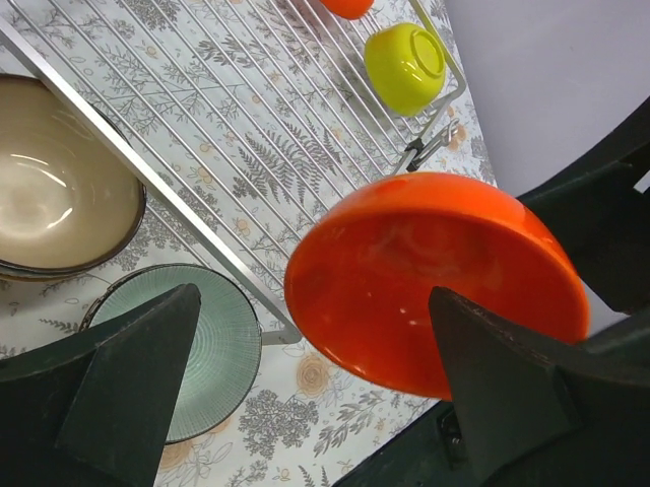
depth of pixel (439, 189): 12.6cm
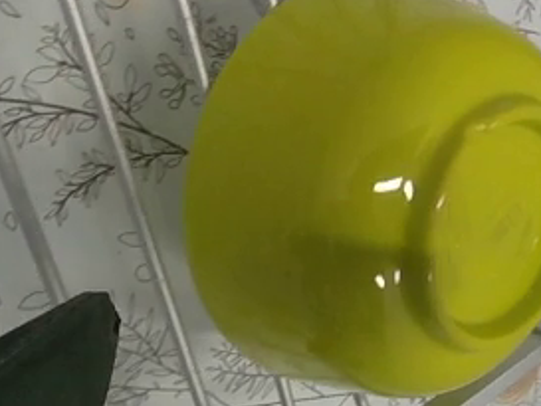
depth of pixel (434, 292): 16.4cm
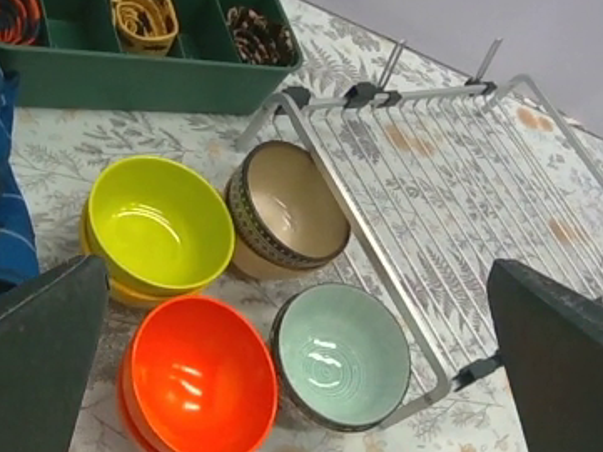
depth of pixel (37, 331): 11.3cm
